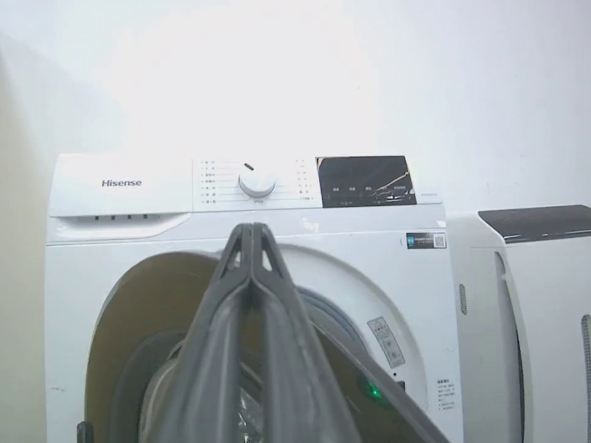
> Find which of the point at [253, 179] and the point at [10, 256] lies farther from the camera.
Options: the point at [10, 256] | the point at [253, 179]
the point at [10, 256]
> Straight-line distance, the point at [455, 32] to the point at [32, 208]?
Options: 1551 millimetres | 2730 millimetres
1551 millimetres
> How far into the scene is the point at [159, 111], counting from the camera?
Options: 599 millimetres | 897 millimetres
897 millimetres
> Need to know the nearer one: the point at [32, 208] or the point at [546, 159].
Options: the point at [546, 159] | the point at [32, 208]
the point at [32, 208]
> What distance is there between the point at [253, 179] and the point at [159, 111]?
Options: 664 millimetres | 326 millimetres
664 millimetres
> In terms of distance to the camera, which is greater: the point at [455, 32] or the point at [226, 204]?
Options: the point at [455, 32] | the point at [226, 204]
the point at [455, 32]
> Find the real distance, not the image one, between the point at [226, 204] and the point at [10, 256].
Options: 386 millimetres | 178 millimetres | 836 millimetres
836 millimetres
